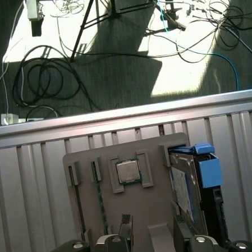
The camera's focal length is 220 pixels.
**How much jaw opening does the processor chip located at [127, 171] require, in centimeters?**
3.5cm.

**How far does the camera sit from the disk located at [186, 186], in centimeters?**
26.5cm.

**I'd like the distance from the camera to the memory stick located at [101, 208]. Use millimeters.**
349mm.

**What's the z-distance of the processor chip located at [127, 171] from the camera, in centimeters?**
35.3cm.

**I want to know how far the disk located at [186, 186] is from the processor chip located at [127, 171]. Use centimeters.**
11.5cm.

